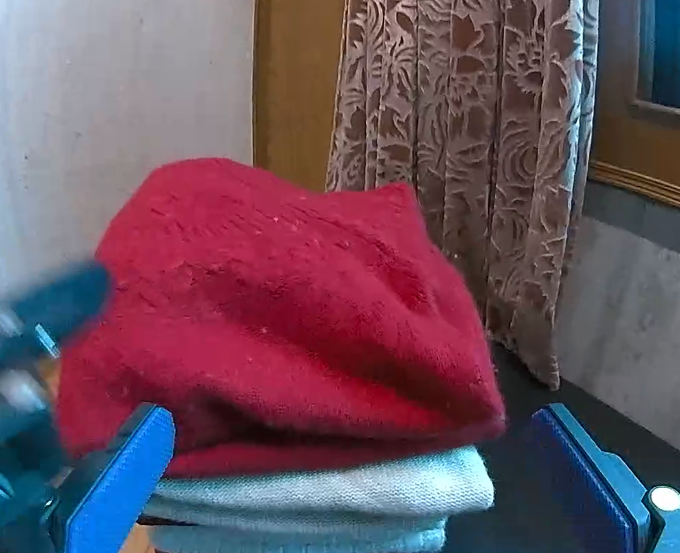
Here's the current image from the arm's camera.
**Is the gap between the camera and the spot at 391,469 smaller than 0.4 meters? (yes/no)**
yes

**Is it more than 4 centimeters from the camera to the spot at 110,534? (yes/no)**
yes

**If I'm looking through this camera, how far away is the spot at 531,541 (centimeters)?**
37.3 centimeters

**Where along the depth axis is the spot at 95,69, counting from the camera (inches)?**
52.2 inches

